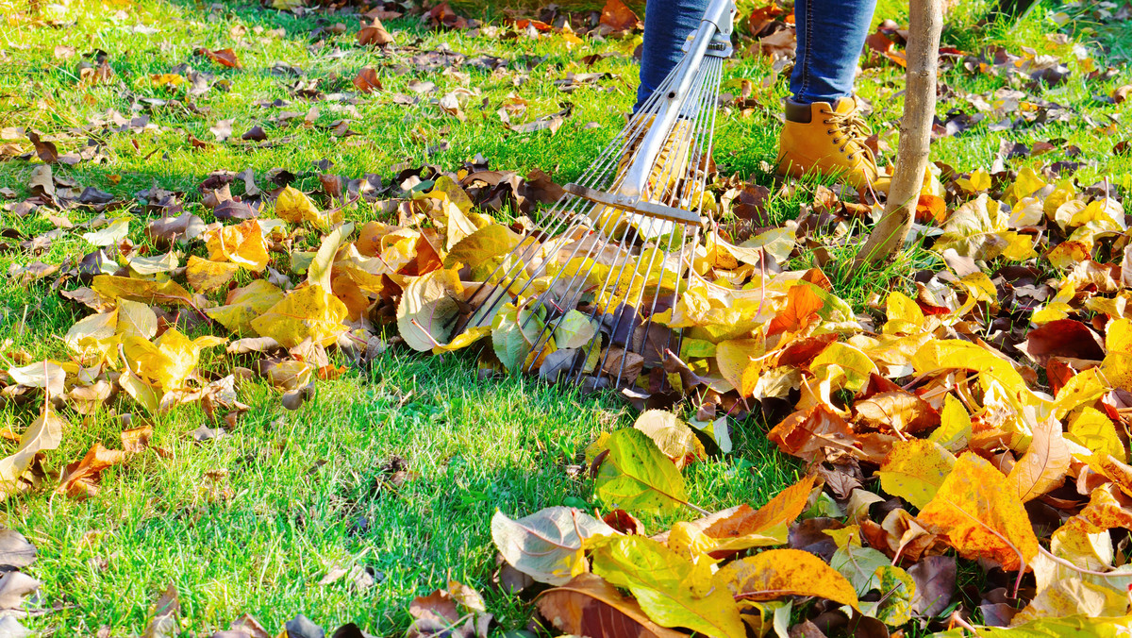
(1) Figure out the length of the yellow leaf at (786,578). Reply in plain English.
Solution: About 12cm.
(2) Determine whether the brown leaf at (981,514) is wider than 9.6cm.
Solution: no
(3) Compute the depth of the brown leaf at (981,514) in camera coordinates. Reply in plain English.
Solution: It's 102cm away.
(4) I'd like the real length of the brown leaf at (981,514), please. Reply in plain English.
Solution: I'd say 11cm.
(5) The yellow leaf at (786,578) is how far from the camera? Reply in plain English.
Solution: 97cm.
